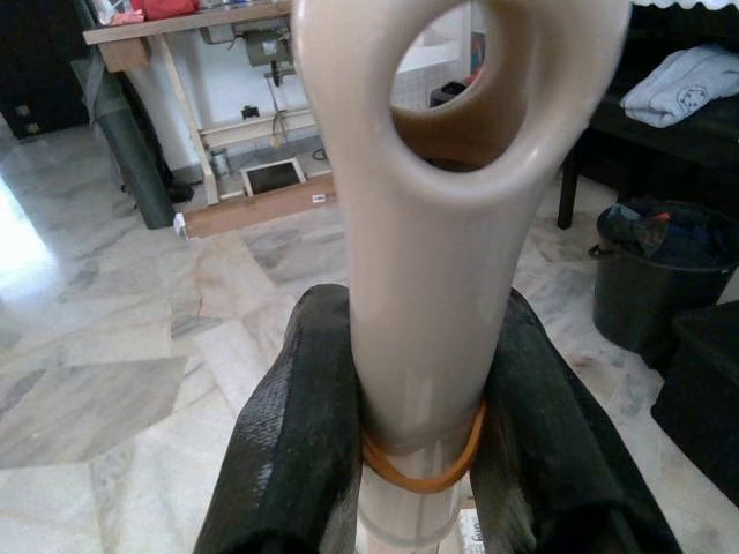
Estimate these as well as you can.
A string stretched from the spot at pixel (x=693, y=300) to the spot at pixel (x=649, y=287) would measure 8.9 cm.
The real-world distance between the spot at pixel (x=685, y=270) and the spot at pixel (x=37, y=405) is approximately 150.2 cm.
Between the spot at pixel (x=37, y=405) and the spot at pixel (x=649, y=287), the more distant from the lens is the spot at pixel (x=37, y=405).
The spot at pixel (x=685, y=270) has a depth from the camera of 89.1 cm.
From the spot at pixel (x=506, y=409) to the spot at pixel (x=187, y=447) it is 110.5 cm.
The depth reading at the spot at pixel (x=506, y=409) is 6.5 cm.
